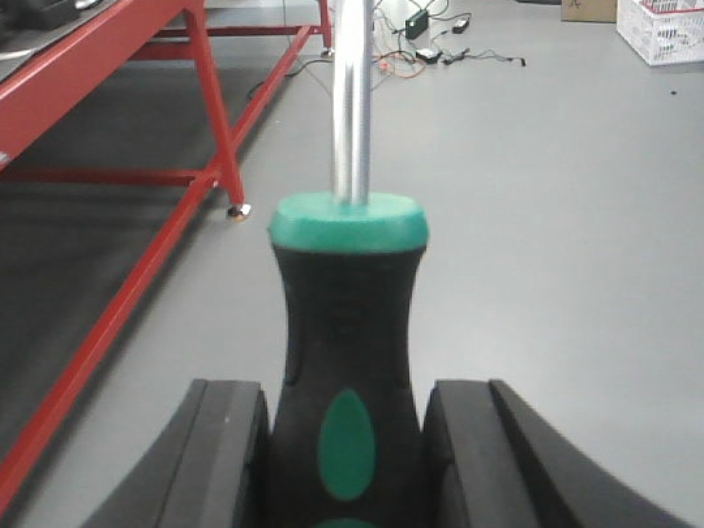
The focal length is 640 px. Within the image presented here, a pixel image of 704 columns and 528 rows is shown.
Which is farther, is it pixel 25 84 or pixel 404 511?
pixel 25 84

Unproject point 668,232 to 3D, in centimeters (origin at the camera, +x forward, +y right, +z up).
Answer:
(186.1, 90.1, 9.0)

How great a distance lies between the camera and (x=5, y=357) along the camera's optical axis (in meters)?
1.71

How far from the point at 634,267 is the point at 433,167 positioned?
776 mm

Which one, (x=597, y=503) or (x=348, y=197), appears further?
(x=348, y=197)

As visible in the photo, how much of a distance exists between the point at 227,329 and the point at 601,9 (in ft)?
8.33

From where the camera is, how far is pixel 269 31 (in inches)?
123.95

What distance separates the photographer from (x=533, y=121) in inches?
96.49

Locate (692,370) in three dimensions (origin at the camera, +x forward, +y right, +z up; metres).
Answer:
(1.472, 0.766, -0.240)

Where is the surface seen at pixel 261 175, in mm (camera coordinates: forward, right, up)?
(2324, -328, 321)

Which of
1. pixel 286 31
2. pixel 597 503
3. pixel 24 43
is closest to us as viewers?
pixel 597 503

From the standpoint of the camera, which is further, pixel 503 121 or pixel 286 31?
pixel 286 31

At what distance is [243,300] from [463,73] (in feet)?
5.34

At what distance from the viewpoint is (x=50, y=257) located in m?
2.05

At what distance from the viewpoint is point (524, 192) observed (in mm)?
2090

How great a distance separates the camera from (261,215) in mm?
2117

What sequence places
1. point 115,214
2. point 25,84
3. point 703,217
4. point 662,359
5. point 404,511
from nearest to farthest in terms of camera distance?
1. point 404,511
2. point 25,84
3. point 662,359
4. point 703,217
5. point 115,214

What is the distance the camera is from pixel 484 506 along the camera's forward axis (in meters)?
0.08

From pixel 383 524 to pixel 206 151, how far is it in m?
2.56

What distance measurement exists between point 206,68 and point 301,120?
34.55 inches

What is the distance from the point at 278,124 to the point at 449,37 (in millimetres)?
1117

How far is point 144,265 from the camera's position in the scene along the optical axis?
1706 millimetres

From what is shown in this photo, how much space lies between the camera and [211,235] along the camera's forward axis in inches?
81.09
